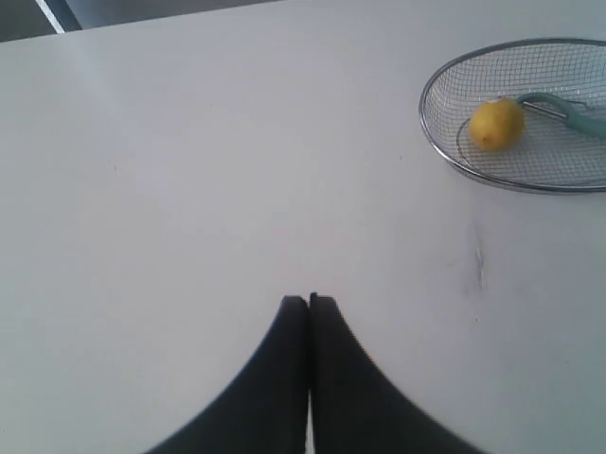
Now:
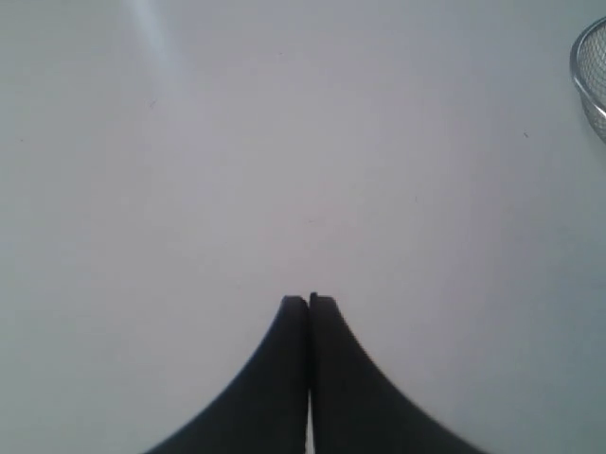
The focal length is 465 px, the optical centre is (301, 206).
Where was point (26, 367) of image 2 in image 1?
[79, 390]
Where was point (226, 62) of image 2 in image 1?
[167, 118]
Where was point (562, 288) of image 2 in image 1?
[424, 270]
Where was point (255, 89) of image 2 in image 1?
[196, 140]
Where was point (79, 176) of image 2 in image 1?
[71, 238]
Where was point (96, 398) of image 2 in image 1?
[135, 400]
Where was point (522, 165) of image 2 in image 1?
[396, 182]
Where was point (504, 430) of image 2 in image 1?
[394, 367]
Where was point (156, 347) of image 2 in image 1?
[168, 358]
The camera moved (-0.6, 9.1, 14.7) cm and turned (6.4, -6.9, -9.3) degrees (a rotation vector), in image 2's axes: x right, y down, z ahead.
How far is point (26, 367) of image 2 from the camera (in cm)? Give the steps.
Match in image 1: (79, 390)
Lens distortion: small
Without the rotation = (79, 390) rotated by (-6.4, 6.9, 9.3) degrees = (106, 407)
Disparity in x = 106 - 26 = 80 px
Pixels from centre = 106 - 301 = -195 px
Depth = (focal length * move right - pixels from centre * move ahead) / disparity = (465 * (-0.6) - (-195) * 14.7) / 80 = (-279 - (-2866.5)) / 80 = 2587.5 / 80 = 32.3 cm
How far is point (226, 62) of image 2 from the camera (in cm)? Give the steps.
Match in image 1: (167, 118)
Lens distortion: small
Without the rotation = (167, 118) rotated by (-6.4, 6.9, 9.3) degrees = (238, 157)
Disparity in y = 157 - 62 = 95 px
Pixels from centre = 157 - 206 = -49 px
Depth = (focal length * move down - pixels from centre * move ahead) / disparity = (465 * 9.1 - (-49) * 14.7) / 95 = (4231.5 - (-720.3)) / 95 = 4951.8 / 95 = 52.1 cm
